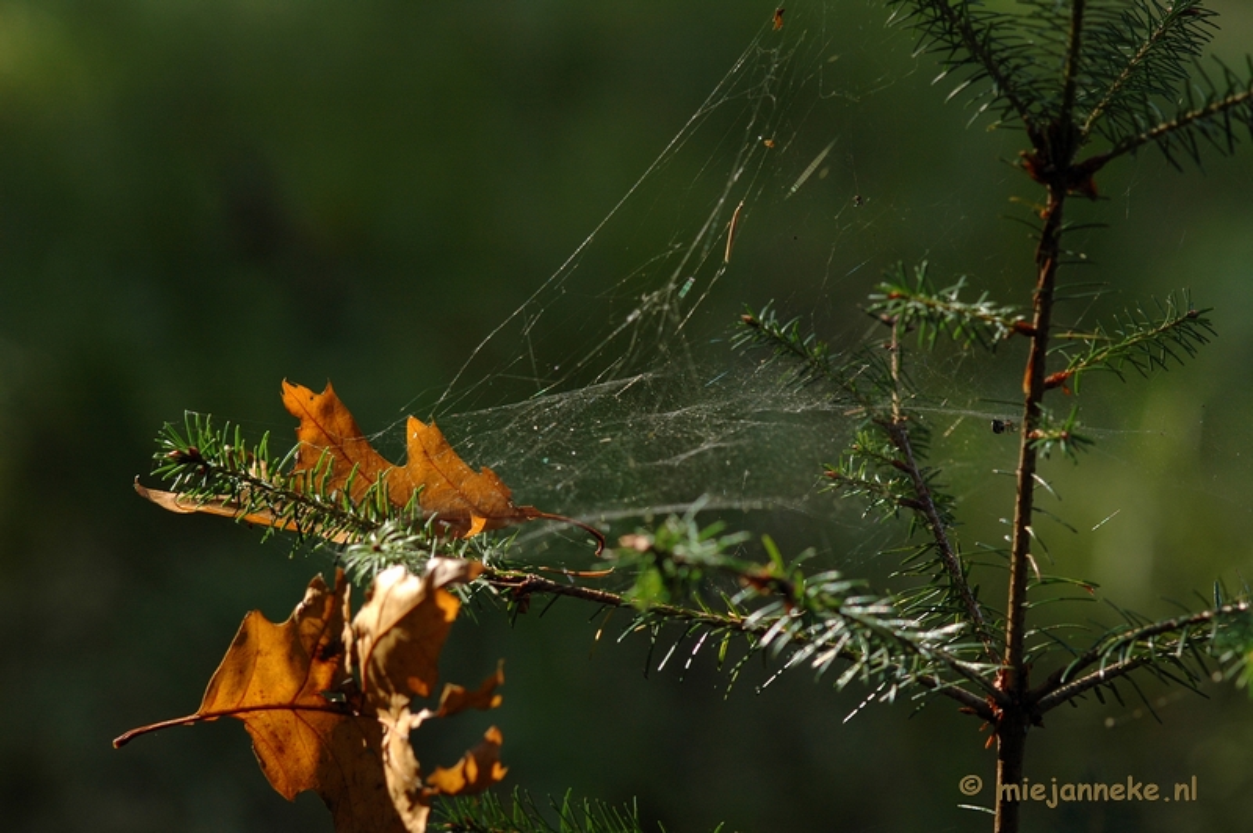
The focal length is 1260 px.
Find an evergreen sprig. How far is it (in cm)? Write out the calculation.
Pixel: (790, 614)
Endpoints: (617, 558), (987, 680)
Apparent span = sqrt((987 - 617)^2 + (680 - 558)^2) = 390 px
Real span ≈ 9.7 cm
Depth = focal length * real span / apparent span = 1260 * 9.7 / 390 = 31.3 cm
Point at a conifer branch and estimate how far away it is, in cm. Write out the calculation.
Pixel: (265, 484)
Endpoints: (155, 453), (428, 531)
Apparent span = sqrt((428 - 155)^2 + (531 - 453)^2) = 284 px
Real span ≈ 8.5 cm
Depth = focal length * real span / apparent span = 1260 * 8.5 / 284 = 37.7 cm
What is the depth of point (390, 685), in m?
0.333
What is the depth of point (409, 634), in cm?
32.4
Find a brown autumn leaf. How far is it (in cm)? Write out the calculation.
Pixel: (365, 465)
Endpoints: (135, 484), (600, 536)
Apparent span = sqrt((600 - 135)^2 + (536 - 484)^2) = 468 px
Real span ≈ 15.2 cm
Depth = focal length * real span / apparent span = 1260 * 15.2 / 468 = 40.9 cm
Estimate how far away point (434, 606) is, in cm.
31.9
